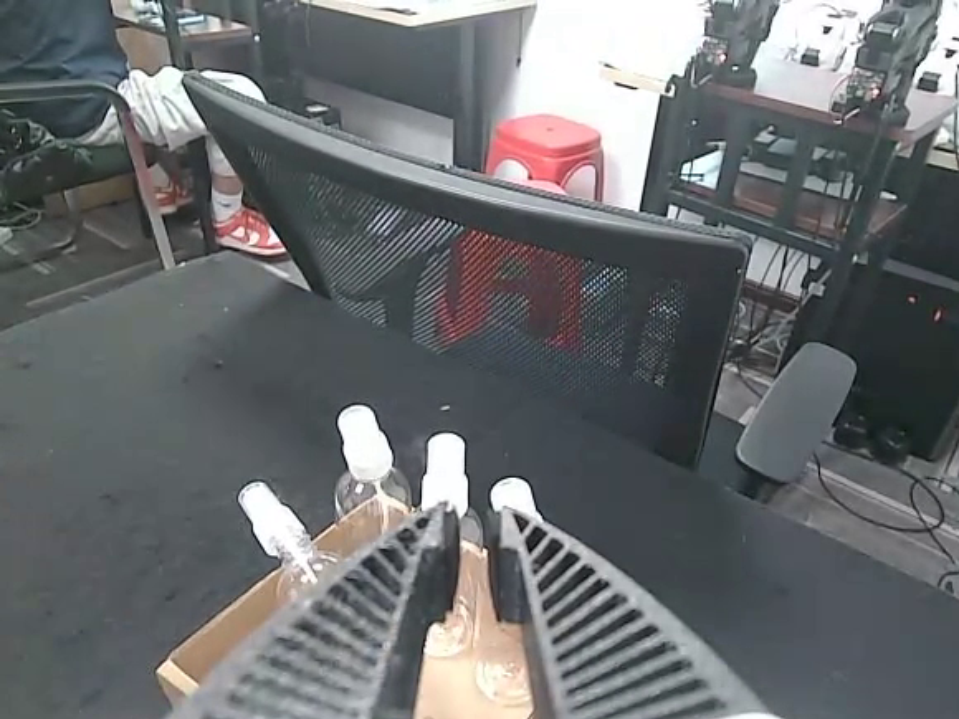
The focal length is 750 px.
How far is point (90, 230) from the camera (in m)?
2.007
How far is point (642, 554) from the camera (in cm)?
46.6
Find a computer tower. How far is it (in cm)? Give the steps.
Location: (923, 346)
Edge pixels: (882, 428), (950, 288)
Span in pixels = √((950 - 882)² + (428 - 288)²) = 156 px
Real span ≈ 30.8 cm
Depth = focal length · real span / span in pixels = 750 · 30.8 / 156 = 148.1 cm
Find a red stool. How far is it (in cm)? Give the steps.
Location: (553, 147)
Edge pixels: (494, 137), (603, 165)
Span in pixels = √((603 - 494)² + (165 - 137)²) = 113 px
Real span ≈ 28.4 cm
Depth = focal length · real span / span in pixels = 750 · 28.4 / 113 = 188.5 cm
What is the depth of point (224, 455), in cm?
52.0
